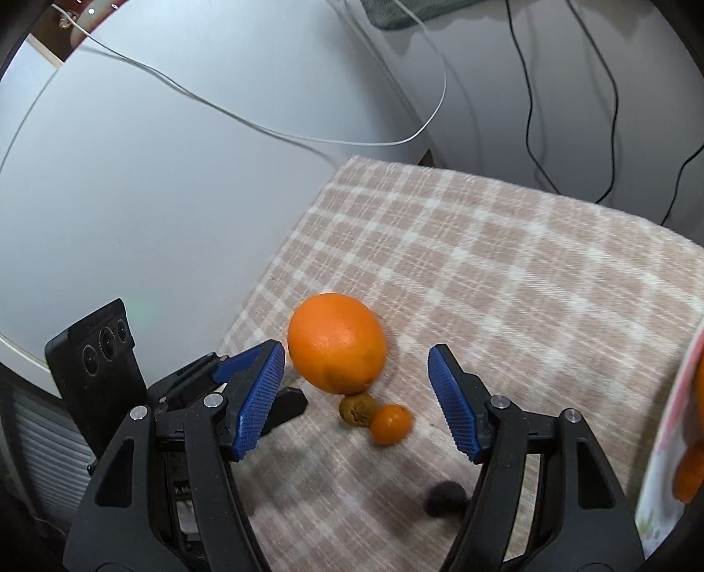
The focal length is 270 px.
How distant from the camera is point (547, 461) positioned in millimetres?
52

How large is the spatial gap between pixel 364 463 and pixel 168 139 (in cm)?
33.3

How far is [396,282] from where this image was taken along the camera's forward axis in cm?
20.5

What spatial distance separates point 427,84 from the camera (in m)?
0.315

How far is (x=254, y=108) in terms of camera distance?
0.814 ft

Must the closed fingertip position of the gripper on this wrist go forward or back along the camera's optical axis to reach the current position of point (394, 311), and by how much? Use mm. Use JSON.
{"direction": "forward", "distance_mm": 65}

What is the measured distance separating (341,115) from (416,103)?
14.0 cm

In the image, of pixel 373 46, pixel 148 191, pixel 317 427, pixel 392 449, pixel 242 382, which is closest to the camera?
pixel 242 382

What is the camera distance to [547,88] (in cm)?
19.7

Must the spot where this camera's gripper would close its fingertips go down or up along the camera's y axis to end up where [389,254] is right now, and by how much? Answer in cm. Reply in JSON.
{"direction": "up", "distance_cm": 5.5}

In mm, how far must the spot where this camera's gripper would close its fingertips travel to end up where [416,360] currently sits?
58

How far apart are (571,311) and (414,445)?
4.92 inches

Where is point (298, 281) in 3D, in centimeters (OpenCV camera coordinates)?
(-5.6, 0.4, 27.2)

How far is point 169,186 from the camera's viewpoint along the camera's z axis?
0.221 metres

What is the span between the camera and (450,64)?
0.257m

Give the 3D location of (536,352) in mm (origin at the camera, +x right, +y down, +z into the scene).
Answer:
(104, 43, 125)

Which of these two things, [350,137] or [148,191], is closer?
[148,191]

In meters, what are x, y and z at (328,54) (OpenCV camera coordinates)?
(-0.034, -0.300, 0.270)

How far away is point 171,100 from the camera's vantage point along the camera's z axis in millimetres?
184

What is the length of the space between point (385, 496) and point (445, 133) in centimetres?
48.5

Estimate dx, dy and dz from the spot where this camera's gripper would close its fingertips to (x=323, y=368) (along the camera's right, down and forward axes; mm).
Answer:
(-18, 15, 17)

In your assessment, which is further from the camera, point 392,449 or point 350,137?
point 350,137

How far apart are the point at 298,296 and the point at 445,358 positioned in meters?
0.187

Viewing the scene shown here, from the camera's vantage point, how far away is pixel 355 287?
22.6cm

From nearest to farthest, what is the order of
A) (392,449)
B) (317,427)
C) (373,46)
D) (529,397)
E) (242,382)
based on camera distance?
(242,382) → (529,397) → (392,449) → (317,427) → (373,46)

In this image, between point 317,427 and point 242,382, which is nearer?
point 242,382

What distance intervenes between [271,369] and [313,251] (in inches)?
7.66
